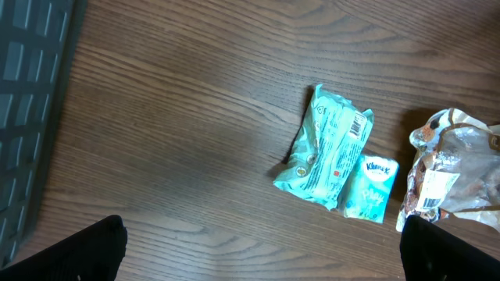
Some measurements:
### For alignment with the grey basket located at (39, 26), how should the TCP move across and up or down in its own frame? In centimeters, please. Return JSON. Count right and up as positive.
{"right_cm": -15.7, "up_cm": 6.7}

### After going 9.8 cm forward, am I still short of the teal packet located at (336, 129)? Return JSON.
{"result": true}

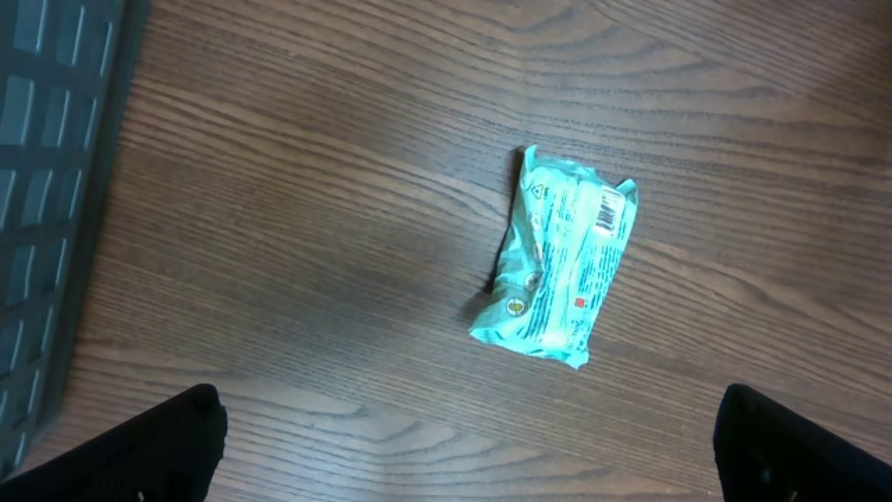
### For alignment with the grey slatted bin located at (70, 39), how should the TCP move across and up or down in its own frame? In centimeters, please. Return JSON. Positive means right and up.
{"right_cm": -15.9, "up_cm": 7.0}

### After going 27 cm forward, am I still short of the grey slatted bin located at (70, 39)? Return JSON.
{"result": false}

